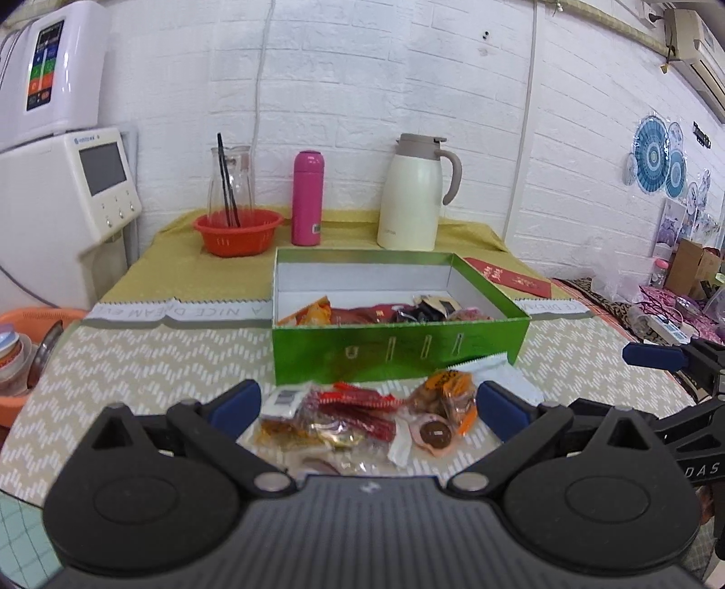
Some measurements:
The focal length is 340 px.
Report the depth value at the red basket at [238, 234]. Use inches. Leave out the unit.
21.9
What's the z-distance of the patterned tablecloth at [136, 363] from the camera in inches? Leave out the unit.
11.9
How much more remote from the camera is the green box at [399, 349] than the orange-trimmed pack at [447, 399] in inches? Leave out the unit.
2.0
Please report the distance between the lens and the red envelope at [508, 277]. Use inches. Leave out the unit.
26.0
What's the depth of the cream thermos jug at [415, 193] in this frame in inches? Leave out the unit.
26.3
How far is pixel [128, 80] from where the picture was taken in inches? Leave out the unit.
19.2
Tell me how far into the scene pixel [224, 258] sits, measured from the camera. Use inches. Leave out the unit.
23.0
